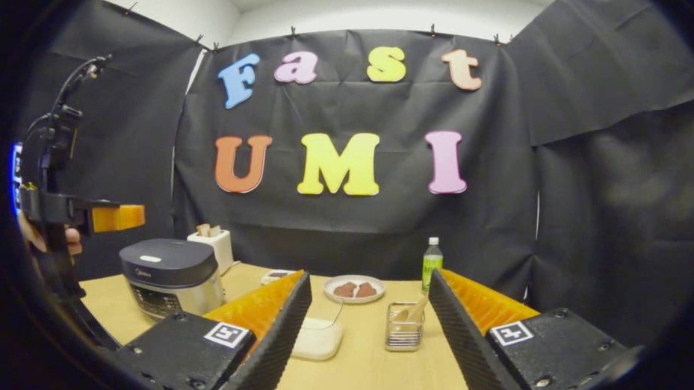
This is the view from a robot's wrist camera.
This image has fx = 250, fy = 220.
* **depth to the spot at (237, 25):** 1.56 m
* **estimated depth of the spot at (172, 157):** 1.08 m
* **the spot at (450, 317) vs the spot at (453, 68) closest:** the spot at (450, 317)
